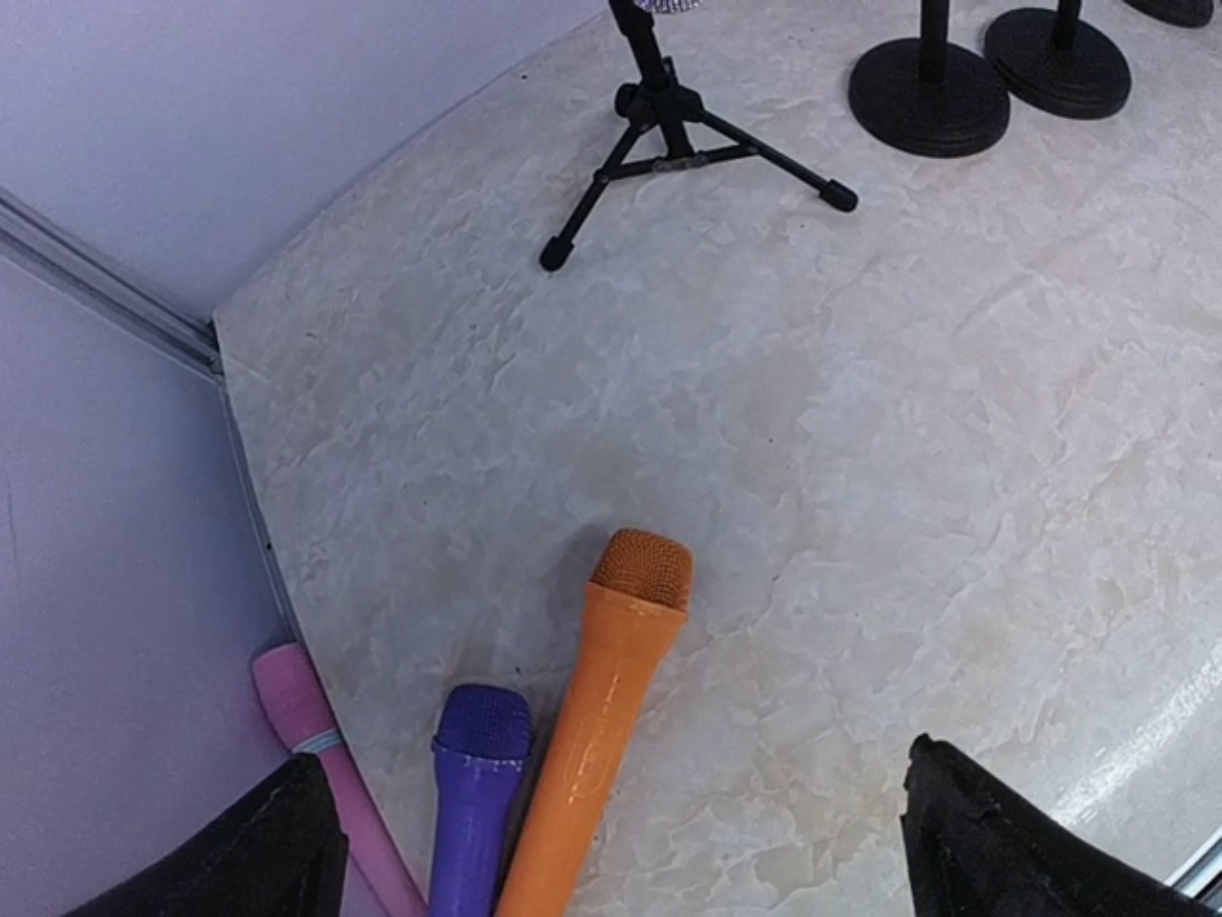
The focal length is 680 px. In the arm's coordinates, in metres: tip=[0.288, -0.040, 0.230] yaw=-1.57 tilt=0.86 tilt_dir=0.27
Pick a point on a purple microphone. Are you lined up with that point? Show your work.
Purple microphone: at (482, 744)
Going straight down, the gripper lands at: (761, 727)
Offset right in the picture: about -0.121 m
Offset up in the picture: about -0.005 m
Picture right, in the arm's axes = (cos(yaw), sin(yaw)) = (cos(-1.57), sin(-1.57)) = (0.001, -1.000)
Picture up, in the arm's axes = (-sin(yaw), cos(yaw)) = (1.000, 0.001)
Move = offset right * picture right + offset up * picture up = -0.121 * (0.001, -1.000) + (-0.005) * (1.000, 0.001) = (-0.005, 0.121) m
New position = tip + move = (0.288, -0.040) + (-0.005, 0.121) = (0.283, 0.081) m
Distance to move = sqrt((-0.005)^2 + 0.121^2) = 0.121 m
Lined up (within 0.02 m)? 0.121 >= 0.02, so no
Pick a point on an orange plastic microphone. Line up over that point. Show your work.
Orange plastic microphone: at (638, 591)
Going straight down, the gripper lands at: (761, 727)
Offset right in the picture: about -0.045 m
Offset up in the picture: about 0.062 m
Picture right, in the arm's axes = (cos(yaw), sin(yaw)) = (cos(-1.57), sin(-1.57)) = (0.001, -1.000)
Picture up, in the arm's axes = (-sin(yaw), cos(yaw)) = (1.000, 0.001)
Move = offset right * picture right + offset up * picture up = -0.045 * (0.001, -1.000) + 0.062 * (1.000, 0.001) = (0.062, 0.045) m
New position = tip + move = (0.288, -0.040) + (0.062, 0.045) = (0.350, 0.005) m
Distance to move = sqrt(0.062^2 + 0.045^2) = 0.077 m
Lined up to begin with (within 0.02 m)? 0.077 >= 0.02, so no
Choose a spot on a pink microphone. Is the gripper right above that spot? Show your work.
Pink microphone: at (287, 682)
Going straight down, the gripper lands at: (761, 727)
Offset right in the picture: about -0.274 m
Offset up in the picture: about 0.019 m
Picture right, in the arm's axes = (cos(yaw), sin(yaw)) = (cos(-1.57), sin(-1.57)) = (0.001, -1.000)
Picture up, in the arm's axes = (-sin(yaw), cos(yaw)) = (1.000, 0.001)
Move = offset right * picture right + offset up * picture up = -0.274 * (0.001, -1.000) + 0.019 * (1.000, 0.001) = (0.019, 0.274) m
New position = tip + move = (0.288, -0.040) + (0.019, 0.274) = (0.307, 0.234) m
Distance to move = sqrt(0.019^2 + 0.274^2) = 0.275 m
Lined up (within 0.02 m)? 0.275 >= 0.02, so no
